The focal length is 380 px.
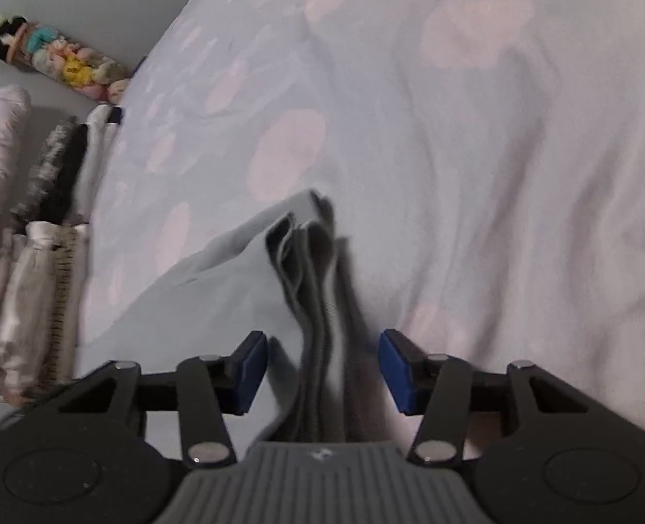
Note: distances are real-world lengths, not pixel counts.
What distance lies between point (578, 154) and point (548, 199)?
21 millimetres

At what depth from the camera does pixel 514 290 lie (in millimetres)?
117

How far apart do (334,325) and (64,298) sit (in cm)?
55.1

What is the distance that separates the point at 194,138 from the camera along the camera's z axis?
370mm

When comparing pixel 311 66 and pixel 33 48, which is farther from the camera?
pixel 33 48

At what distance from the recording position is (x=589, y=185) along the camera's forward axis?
0.347 ft

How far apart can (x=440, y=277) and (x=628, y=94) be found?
0.105 m

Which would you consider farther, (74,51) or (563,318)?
(74,51)

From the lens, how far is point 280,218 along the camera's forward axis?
0.174 metres

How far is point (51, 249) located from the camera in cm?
53.3

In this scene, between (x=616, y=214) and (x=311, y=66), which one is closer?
(x=616, y=214)

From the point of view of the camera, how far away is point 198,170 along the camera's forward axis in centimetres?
33.3

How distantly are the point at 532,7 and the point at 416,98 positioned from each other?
8.0cm

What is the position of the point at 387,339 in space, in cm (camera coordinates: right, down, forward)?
(2.0, 2.5, 11.8)

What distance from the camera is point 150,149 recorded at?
48.6 centimetres

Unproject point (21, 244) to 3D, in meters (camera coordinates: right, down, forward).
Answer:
(-0.517, -0.024, 0.510)

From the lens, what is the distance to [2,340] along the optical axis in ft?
1.275

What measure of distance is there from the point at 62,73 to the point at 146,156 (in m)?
1.907

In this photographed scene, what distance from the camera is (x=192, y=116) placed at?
15.99 inches

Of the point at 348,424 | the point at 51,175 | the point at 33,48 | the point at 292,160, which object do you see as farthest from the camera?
the point at 33,48

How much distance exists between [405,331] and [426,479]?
0.094 meters

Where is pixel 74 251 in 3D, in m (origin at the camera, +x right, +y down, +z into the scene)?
(-0.418, -0.013, 0.549)

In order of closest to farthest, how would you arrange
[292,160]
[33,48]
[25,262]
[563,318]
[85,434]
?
[85,434] → [563,318] → [292,160] → [25,262] → [33,48]
